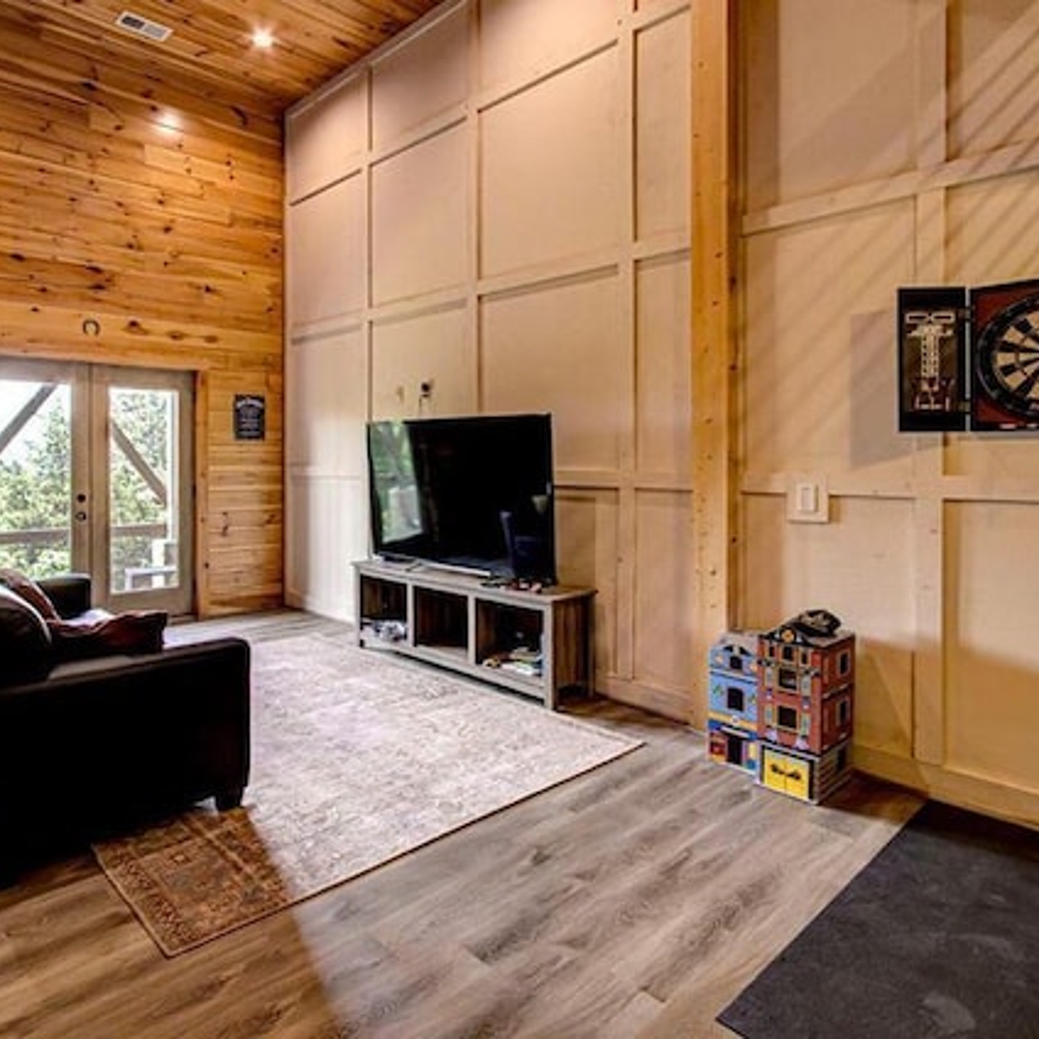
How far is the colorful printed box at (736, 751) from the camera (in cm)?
327.7
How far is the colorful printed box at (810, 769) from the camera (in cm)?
303.1
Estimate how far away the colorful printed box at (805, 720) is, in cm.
305.7
